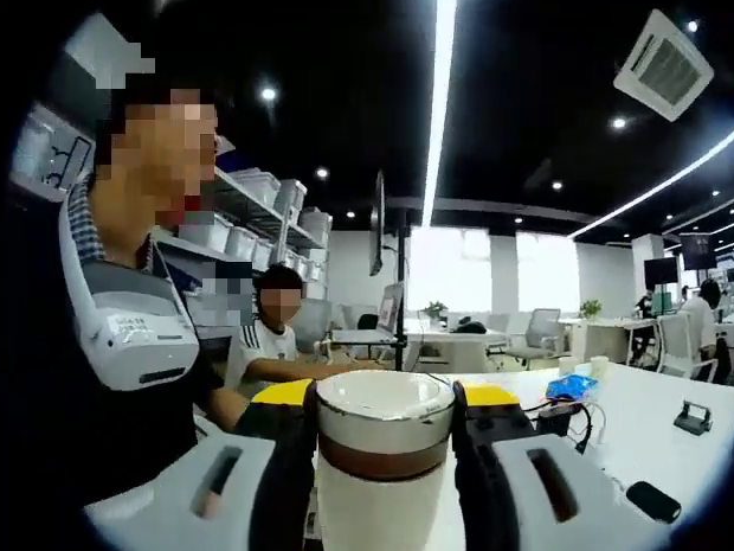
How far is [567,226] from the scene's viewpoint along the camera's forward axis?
3948 mm

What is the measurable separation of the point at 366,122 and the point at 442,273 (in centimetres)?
306.4

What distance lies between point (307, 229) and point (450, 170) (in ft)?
7.13

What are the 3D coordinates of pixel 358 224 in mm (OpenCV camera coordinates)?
(-182, -1027, 4976)

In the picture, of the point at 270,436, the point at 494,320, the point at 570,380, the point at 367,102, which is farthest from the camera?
the point at 494,320

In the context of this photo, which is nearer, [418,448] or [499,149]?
[418,448]

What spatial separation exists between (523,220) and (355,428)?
5322 millimetres

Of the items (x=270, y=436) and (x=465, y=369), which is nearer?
(x=270, y=436)

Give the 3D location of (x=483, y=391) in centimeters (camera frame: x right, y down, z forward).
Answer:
(4.8, 4.9, 8.8)

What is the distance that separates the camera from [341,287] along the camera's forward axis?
476.3 cm

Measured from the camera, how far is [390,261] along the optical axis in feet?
15.38

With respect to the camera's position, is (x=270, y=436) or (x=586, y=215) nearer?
(x=270, y=436)

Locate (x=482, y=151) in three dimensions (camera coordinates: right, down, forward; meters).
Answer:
(1.437, -1.573, 2.626)

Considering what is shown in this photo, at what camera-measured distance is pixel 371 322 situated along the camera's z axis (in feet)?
10.01

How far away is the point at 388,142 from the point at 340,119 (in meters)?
0.69

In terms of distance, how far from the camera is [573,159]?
2.17 meters

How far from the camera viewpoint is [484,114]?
6.623ft

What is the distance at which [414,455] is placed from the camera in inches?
2.93

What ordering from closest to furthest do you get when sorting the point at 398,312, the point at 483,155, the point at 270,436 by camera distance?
1. the point at 270,436
2. the point at 398,312
3. the point at 483,155

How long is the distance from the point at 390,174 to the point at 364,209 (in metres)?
1.21

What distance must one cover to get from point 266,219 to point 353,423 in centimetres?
243.1

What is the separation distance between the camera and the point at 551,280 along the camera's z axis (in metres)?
4.08

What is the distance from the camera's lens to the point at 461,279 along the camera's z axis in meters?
4.48
